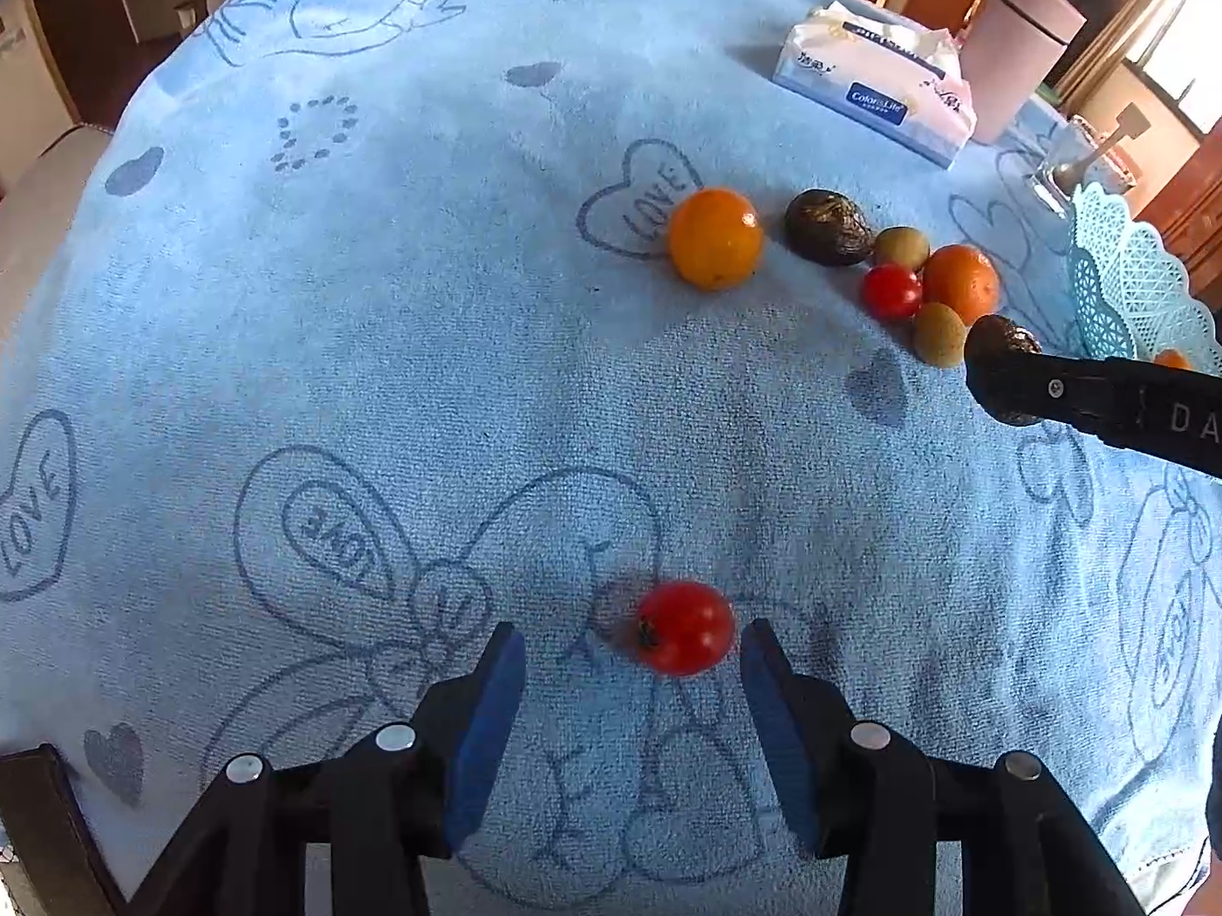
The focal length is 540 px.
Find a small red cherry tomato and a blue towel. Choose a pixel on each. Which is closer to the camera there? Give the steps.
Small red cherry tomato: pixel (683, 619), depth ≈ 14.3 cm
Blue towel: pixel (358, 375), depth ≈ 17.1 cm
Comparison: 14.3 < 17.1
Answer: small red cherry tomato
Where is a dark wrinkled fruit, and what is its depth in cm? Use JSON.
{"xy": [823, 225], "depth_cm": 19.7}
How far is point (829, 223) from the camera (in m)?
0.197
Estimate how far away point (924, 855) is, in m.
0.051
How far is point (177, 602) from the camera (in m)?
0.133
